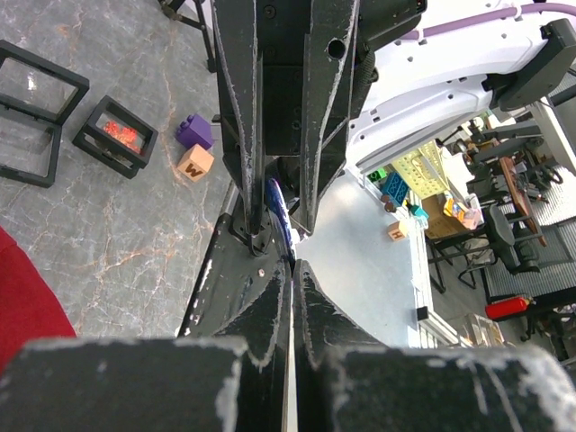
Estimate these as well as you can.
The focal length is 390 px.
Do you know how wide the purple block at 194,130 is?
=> Around 4.7 cm
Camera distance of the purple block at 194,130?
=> Around 49.8 cm
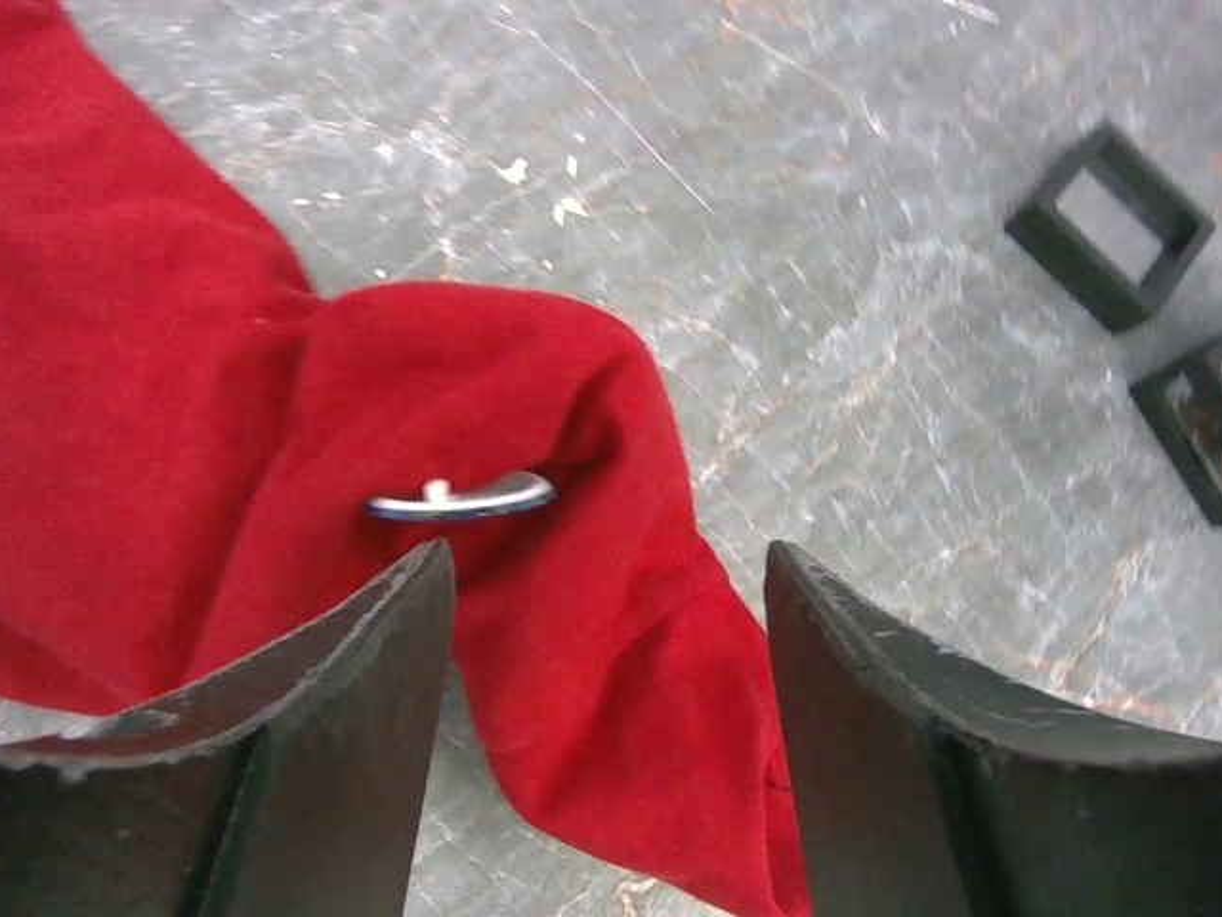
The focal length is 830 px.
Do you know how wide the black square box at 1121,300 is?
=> Around 7.1 cm
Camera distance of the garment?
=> Around 21.3 cm
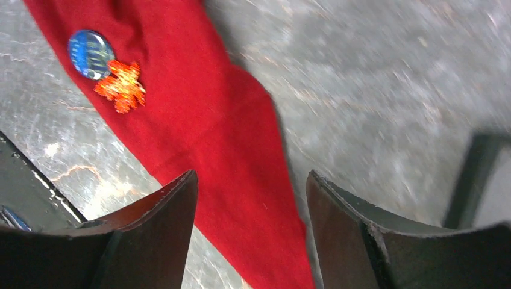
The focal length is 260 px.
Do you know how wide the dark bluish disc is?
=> Around 4.5 cm
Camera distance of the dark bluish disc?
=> Around 22.8 cm
